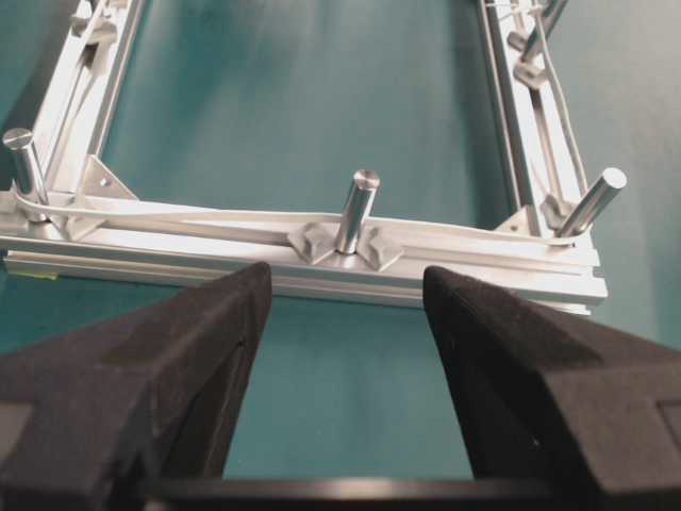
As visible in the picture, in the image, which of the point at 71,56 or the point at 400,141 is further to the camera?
the point at 400,141

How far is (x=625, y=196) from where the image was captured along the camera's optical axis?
17.09 inches

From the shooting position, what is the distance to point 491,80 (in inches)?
18.40

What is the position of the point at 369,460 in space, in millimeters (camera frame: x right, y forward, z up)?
(19, 309, -95)

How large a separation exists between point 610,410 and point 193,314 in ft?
0.204

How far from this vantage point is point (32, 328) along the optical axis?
315 millimetres

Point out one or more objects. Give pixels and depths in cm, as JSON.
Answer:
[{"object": "pins", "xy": [358, 209], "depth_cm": 30.7}]

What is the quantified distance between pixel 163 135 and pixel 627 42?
1.220 ft

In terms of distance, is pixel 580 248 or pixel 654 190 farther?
pixel 654 190

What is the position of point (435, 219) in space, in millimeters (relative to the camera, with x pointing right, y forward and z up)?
(63, 395, 18)

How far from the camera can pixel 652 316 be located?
38.4cm

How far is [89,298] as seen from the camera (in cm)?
32.9

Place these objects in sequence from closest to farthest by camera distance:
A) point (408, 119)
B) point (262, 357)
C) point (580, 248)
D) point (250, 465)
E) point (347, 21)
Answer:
1. point (250, 465)
2. point (262, 357)
3. point (580, 248)
4. point (408, 119)
5. point (347, 21)

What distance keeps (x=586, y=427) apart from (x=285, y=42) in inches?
16.61

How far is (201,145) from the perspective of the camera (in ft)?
1.297

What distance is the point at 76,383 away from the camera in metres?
0.078

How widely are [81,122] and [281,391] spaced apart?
17.9cm

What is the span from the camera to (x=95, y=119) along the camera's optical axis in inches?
14.38
